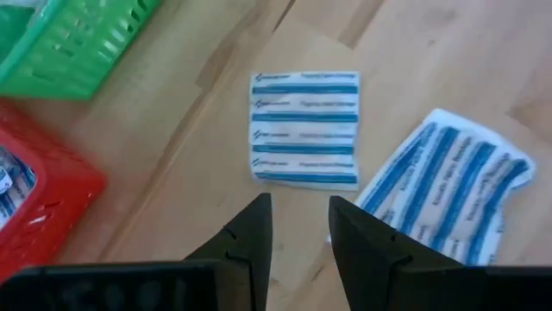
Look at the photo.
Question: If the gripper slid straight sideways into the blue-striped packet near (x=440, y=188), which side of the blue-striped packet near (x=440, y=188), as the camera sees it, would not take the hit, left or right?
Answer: right

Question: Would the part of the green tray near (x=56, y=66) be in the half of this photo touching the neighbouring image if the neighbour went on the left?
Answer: yes

